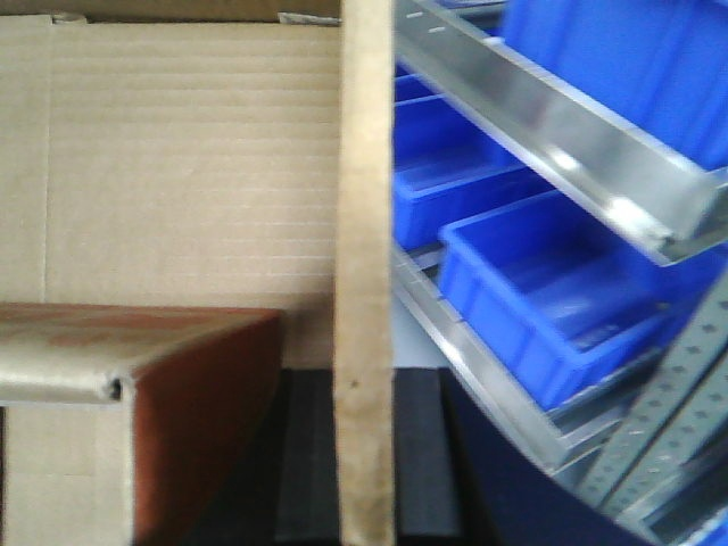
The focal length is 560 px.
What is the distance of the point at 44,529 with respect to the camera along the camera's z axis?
0.826ft

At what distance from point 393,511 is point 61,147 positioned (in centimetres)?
26.2

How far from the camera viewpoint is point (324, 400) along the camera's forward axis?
9.3 cm

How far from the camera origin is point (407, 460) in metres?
0.081

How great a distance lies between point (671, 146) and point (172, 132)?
485 millimetres

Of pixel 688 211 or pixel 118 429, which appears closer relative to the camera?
pixel 118 429

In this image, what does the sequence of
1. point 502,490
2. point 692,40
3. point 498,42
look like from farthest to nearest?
point 498,42 → point 692,40 → point 502,490

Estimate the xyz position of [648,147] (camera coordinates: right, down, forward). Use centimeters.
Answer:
(26.4, -10.1, 52.7)

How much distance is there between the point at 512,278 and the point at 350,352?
104.1cm

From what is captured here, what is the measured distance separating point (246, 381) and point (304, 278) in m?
0.105

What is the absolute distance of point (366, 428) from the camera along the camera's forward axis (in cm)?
7.3

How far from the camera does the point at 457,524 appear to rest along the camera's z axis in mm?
72

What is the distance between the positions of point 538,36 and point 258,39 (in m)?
0.496

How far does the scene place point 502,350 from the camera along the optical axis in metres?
0.931

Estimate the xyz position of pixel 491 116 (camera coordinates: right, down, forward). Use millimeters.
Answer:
(163, -180, 727)

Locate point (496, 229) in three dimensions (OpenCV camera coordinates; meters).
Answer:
(0.233, -0.046, 1.004)

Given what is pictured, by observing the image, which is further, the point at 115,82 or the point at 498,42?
the point at 498,42

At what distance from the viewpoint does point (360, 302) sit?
0.075 meters

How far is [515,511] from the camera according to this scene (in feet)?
0.219

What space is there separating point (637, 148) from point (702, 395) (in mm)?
444

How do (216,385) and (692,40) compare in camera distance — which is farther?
(692,40)

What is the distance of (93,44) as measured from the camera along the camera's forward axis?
0.280 meters

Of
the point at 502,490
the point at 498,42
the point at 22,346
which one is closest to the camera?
the point at 502,490
